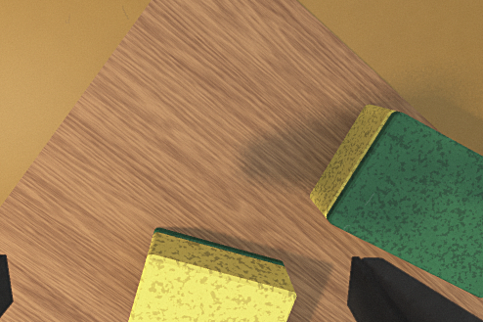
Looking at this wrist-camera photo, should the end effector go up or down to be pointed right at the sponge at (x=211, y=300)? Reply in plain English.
In the picture, down.

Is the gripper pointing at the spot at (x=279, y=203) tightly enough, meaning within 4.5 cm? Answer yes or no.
no

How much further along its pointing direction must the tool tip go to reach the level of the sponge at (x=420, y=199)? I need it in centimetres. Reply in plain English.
Looks like 8.1 cm.

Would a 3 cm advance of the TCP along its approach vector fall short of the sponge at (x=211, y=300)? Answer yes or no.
yes

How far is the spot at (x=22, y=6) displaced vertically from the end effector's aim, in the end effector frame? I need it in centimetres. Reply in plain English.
Jog 9.7 cm up.

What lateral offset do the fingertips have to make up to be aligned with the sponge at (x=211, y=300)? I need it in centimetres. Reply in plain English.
Approximately 1.2 cm to the right.

